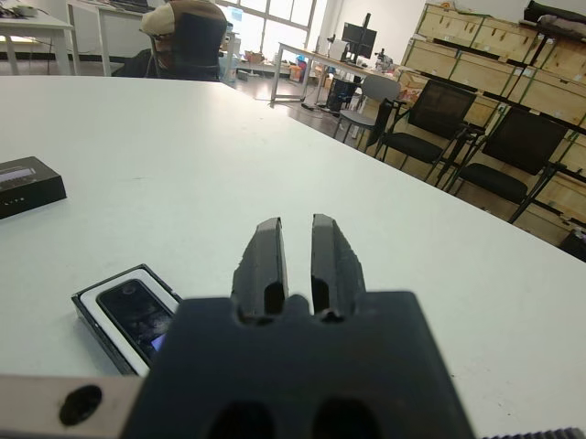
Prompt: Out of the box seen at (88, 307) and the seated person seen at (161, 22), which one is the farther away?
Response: I'd go with the seated person.

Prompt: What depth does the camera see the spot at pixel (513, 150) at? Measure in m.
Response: Approximately 2.17 m.

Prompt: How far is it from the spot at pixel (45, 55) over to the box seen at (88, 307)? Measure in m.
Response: Somewhere around 4.30 m.

